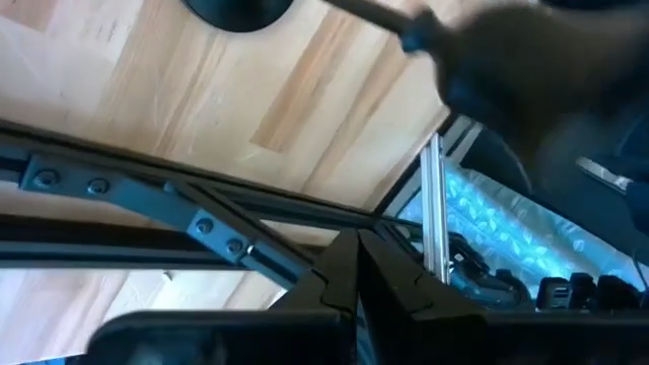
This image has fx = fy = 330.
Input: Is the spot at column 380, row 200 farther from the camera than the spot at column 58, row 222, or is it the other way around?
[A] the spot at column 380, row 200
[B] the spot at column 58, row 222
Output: [A]
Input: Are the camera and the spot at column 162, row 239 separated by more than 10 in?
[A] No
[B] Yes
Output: [A]
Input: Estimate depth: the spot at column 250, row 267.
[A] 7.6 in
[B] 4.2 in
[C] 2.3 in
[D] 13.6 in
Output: [A]
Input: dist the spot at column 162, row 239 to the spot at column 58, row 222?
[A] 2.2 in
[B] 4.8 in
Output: [A]
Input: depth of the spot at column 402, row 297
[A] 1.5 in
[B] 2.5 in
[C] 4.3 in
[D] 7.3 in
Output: [B]
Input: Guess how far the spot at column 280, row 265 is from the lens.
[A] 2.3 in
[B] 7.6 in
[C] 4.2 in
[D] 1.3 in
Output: [B]
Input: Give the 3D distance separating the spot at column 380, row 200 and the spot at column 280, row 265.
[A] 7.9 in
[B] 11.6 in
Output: [A]
